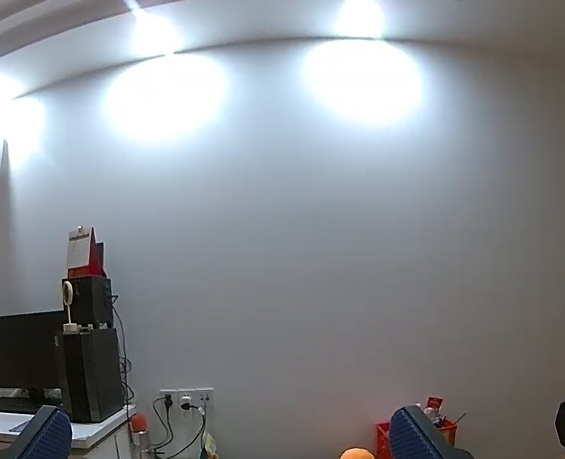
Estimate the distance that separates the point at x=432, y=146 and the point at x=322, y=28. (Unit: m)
~0.86 metres
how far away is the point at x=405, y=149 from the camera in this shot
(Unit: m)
~1.86 metres
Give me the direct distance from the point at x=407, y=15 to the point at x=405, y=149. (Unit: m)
~0.79 metres
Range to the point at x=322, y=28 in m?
~1.94 metres
